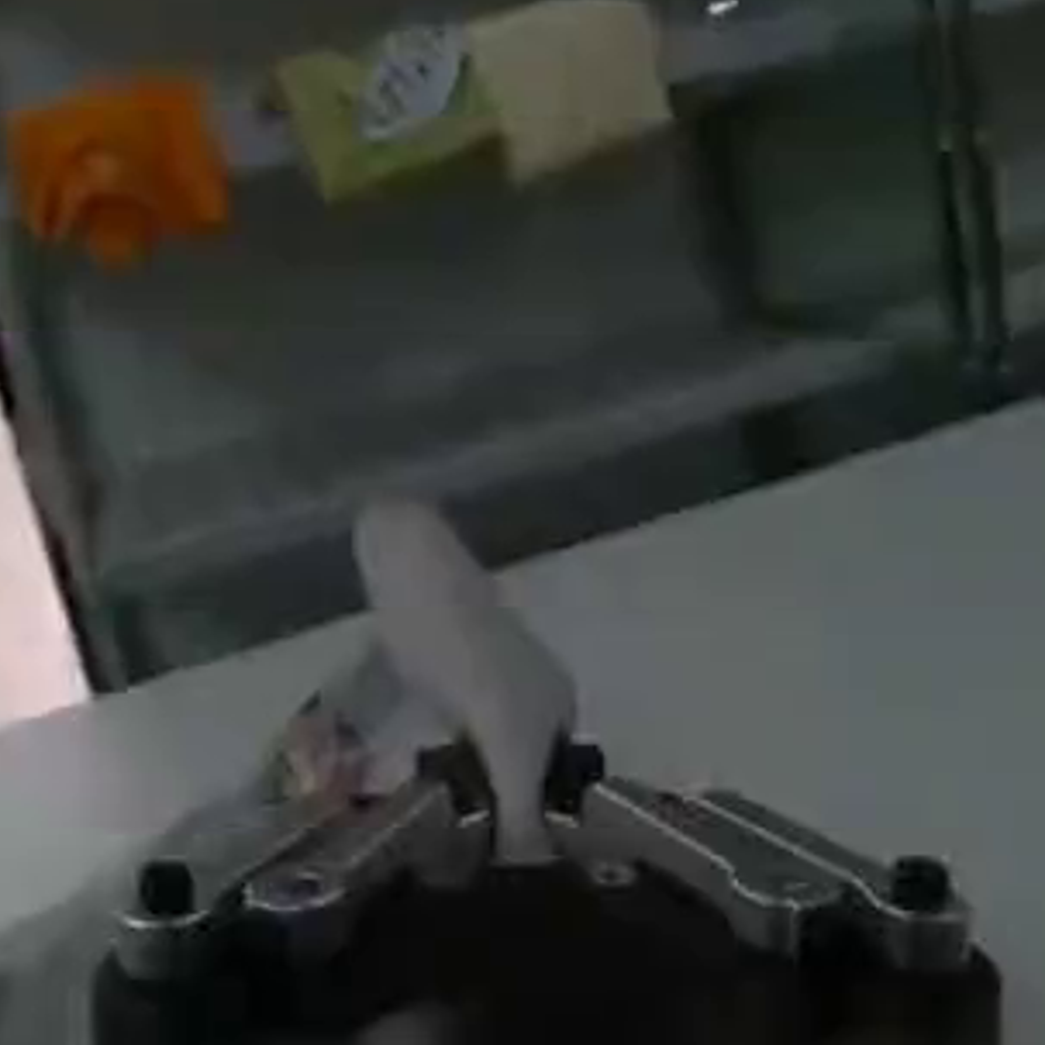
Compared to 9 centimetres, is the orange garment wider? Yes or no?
Yes
